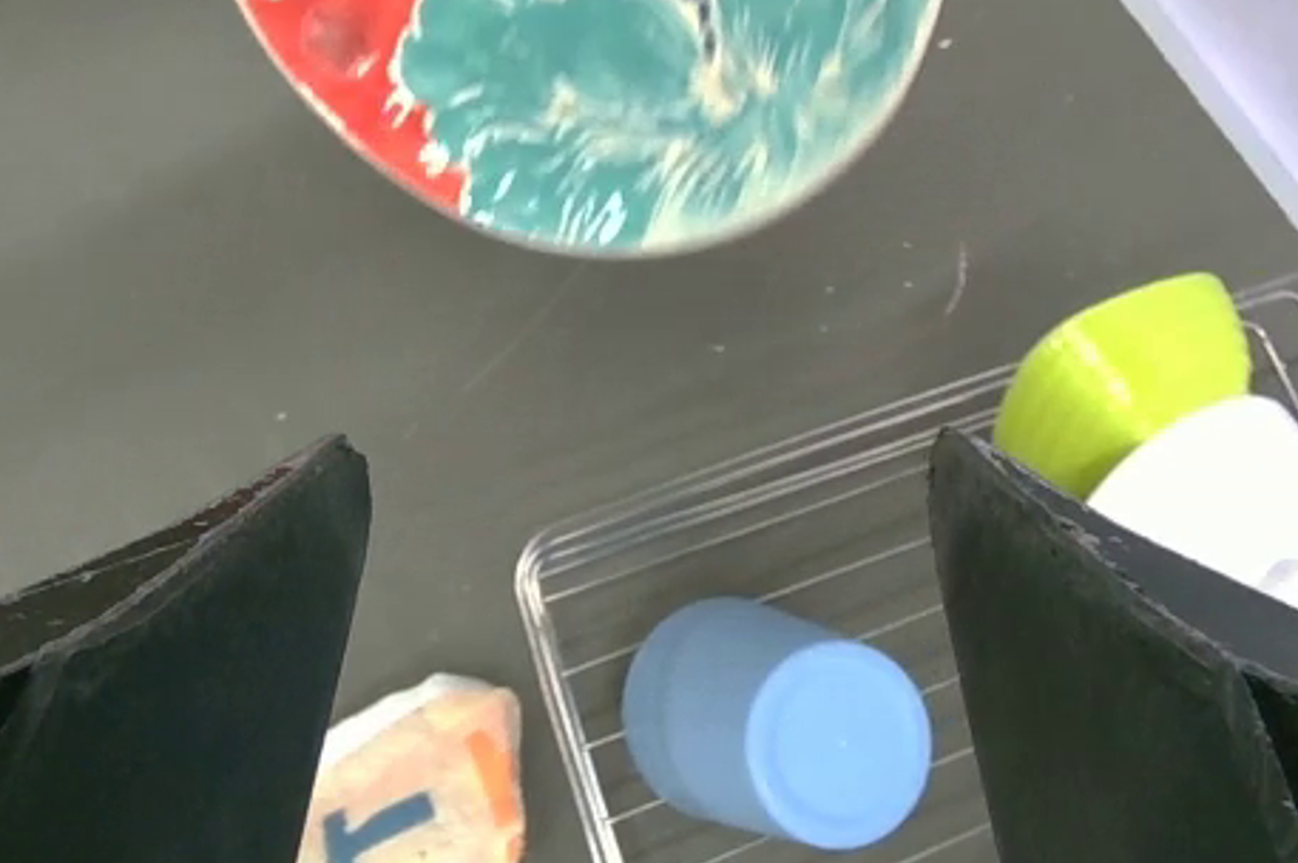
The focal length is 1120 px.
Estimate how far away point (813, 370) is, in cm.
53.6
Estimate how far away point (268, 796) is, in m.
0.11
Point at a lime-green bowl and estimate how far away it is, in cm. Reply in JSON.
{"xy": [1160, 353], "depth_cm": 41.3}
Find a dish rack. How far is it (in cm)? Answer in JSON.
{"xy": [810, 523], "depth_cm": 51.5}
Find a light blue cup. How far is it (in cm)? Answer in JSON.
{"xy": [773, 725], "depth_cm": 33.2}
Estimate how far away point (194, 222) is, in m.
0.49
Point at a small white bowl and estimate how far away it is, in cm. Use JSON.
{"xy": [1234, 489], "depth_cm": 39.4}
